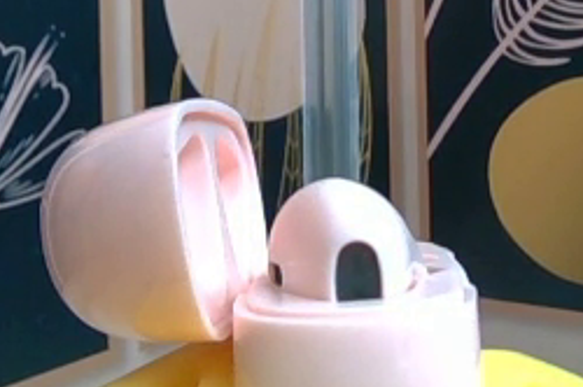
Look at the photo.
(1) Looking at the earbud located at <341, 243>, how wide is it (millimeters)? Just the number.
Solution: 11
